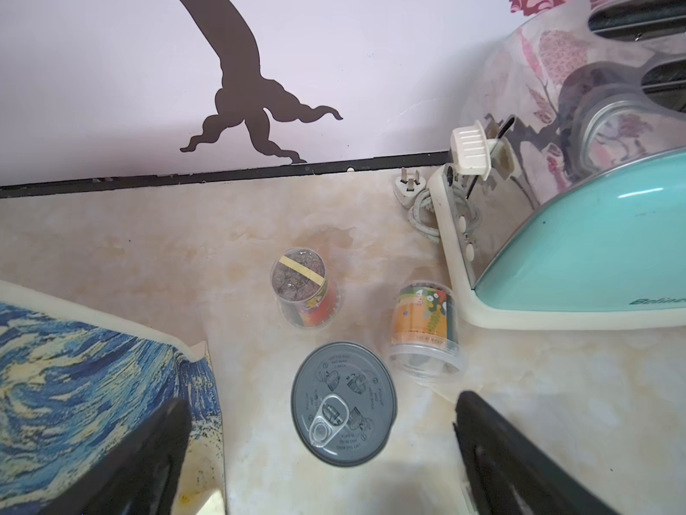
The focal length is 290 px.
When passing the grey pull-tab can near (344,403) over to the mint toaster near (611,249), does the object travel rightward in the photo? yes
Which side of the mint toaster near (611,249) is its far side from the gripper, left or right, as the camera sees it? right
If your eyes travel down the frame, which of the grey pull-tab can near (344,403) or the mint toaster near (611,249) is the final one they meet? the grey pull-tab can
